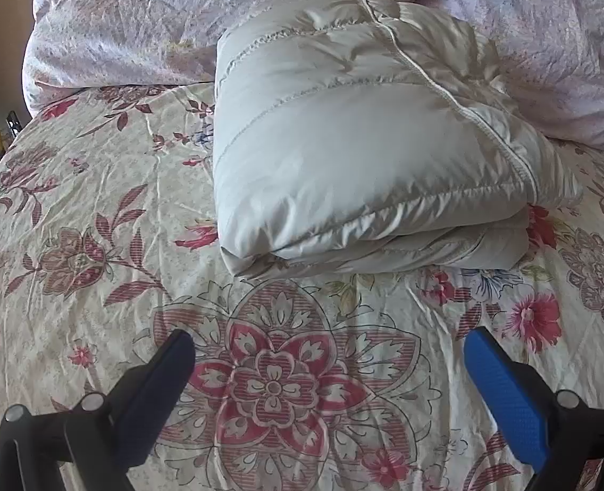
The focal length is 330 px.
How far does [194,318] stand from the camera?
0.215 m

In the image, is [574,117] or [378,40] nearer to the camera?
[378,40]

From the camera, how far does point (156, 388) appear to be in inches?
3.16

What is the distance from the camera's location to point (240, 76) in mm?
222

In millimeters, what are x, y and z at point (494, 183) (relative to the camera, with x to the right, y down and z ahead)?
(116, -38, 170)

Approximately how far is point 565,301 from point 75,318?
0.428 meters

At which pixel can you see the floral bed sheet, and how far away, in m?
[82, 224], 0.254 m

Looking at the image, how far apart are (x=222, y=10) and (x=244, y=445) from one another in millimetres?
461

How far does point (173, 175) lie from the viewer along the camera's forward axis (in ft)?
0.958

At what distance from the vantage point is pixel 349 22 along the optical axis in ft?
0.763

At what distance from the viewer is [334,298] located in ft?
0.755

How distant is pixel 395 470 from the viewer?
0.161 m

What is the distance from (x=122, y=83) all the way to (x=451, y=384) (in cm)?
51.8

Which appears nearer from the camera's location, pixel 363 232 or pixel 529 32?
pixel 363 232

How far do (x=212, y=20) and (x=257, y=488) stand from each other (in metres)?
0.480

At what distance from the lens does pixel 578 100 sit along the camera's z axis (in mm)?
353

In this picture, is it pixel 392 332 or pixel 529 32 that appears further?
pixel 529 32

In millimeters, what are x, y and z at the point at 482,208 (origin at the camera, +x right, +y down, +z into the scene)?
(110, -23, 177)
